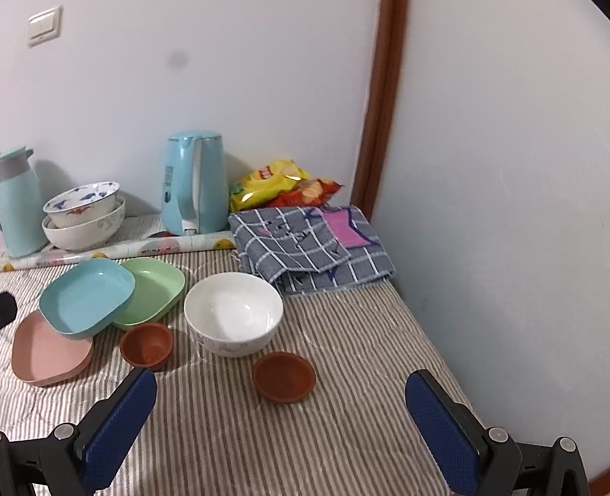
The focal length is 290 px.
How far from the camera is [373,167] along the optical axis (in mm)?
744

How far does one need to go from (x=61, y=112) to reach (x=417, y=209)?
847 millimetres

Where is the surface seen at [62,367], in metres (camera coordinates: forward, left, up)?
(0.260, 0.318, -0.147)

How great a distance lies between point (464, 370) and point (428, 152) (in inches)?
17.55

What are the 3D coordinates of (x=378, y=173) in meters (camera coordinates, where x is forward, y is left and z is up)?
(0.747, -0.196, 0.200)

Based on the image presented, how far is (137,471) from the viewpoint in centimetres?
19.3

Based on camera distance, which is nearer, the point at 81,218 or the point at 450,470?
the point at 450,470

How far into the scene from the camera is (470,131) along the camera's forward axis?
44.6 centimetres

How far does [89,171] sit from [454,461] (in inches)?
30.37

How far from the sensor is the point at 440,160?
1.749ft

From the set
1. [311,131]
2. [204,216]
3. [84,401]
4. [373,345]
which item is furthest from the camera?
[311,131]

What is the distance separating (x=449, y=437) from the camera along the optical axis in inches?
2.68

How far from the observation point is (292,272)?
0.48 m

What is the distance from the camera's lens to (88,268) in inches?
14.37

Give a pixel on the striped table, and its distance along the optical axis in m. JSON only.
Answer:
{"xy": [228, 461], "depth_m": 0.229}

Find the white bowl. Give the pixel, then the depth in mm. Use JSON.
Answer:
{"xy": [234, 313], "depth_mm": 387}

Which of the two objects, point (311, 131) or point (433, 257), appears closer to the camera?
point (433, 257)

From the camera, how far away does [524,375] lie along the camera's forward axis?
33.7 cm

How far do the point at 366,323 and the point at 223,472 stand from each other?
0.983 feet
